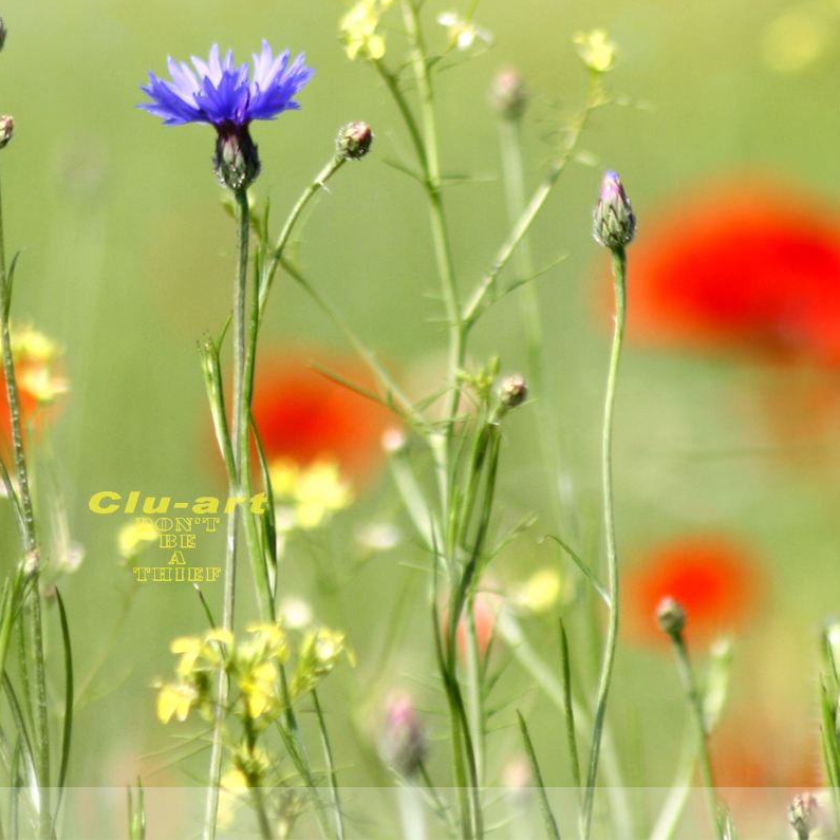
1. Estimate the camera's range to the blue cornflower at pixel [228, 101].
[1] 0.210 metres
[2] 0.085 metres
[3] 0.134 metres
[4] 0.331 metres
4
